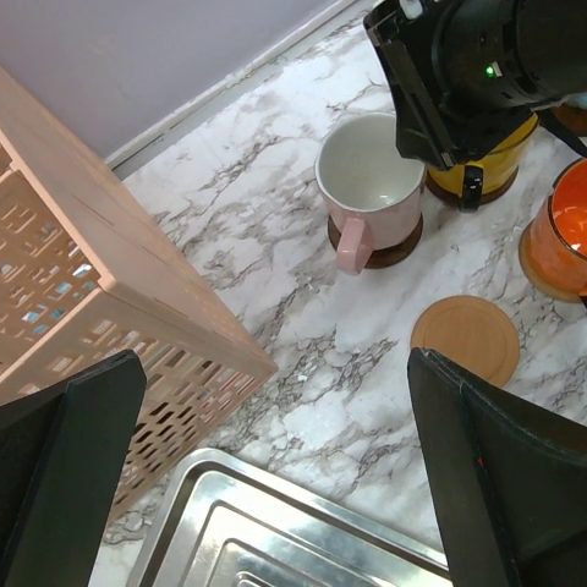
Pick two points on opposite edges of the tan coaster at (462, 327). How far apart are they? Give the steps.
True size: about 8.6 cm
Edge pixels: (425, 313), (519, 356)
Size in pixels = sqrt((519 - 425)^2 + (356 - 313)^2) = 103 px
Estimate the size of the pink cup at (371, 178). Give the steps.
True size: about 10.9 cm
Edge pixels: (357, 118), (388, 247)
Size in pixels = sqrt((388 - 357)^2 + (247 - 118)^2) = 133 px
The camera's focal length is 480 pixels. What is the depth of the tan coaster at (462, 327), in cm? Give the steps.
Distance from the camera = focal length * true size / size in pixels = 480 * 8.6 / 103 = 40.1 cm
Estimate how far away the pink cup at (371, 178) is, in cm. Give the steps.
Distance from the camera = focal length * true size / size in pixels = 480 * 10.9 / 133 = 39.3 cm
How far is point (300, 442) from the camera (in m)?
0.426
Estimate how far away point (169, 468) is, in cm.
44.0
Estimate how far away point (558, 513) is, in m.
0.066
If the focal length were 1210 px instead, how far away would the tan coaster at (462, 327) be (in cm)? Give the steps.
Distance from the camera = focal length * true size / size in pixels = 1210 * 8.6 / 103 = 101.0 cm
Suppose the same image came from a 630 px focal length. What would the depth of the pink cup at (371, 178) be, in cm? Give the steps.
Distance from the camera = focal length * true size / size in pixels = 630 * 10.9 / 133 = 51.6 cm
